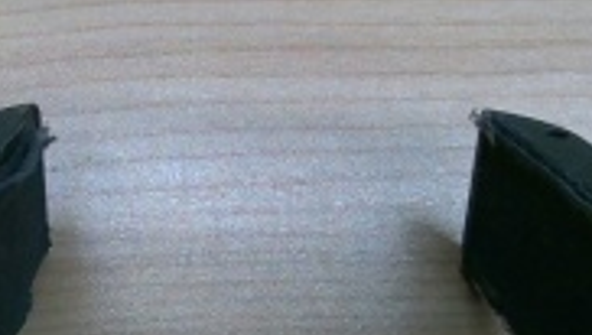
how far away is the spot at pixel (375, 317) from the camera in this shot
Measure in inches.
4.2
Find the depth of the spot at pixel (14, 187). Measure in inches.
3.0
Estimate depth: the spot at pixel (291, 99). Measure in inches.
4.7
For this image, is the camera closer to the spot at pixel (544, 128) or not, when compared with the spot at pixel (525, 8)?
yes
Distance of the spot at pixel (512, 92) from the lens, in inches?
5.0
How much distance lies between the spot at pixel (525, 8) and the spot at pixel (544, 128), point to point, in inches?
2.1
